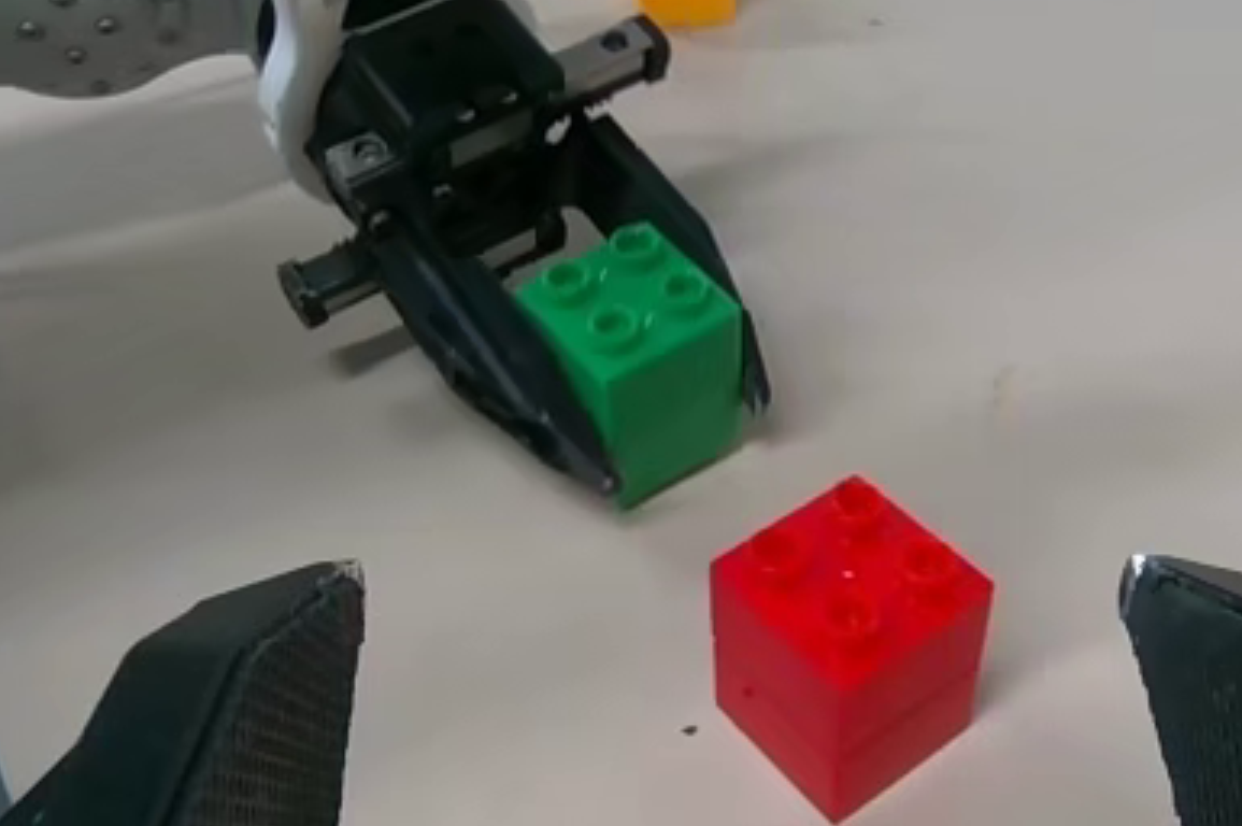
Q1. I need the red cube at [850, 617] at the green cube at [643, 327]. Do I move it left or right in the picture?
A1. left

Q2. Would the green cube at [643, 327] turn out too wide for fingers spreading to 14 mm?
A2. yes

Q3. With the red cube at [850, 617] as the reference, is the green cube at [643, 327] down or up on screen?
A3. up

